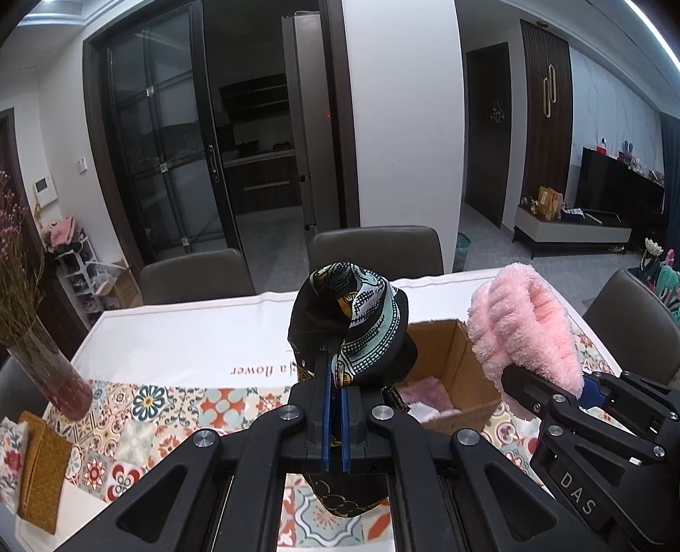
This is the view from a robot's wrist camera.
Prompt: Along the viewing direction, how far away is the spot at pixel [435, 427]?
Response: about 26 cm

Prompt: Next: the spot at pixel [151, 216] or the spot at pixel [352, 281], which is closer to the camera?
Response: the spot at pixel [352, 281]

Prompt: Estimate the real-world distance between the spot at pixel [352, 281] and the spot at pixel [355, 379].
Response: about 4 cm

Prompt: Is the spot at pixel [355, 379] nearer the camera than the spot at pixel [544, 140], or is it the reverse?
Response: the spot at pixel [355, 379]

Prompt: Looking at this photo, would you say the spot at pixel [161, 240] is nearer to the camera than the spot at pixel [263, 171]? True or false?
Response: true

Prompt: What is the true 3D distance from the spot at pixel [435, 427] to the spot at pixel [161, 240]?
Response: about 194 cm

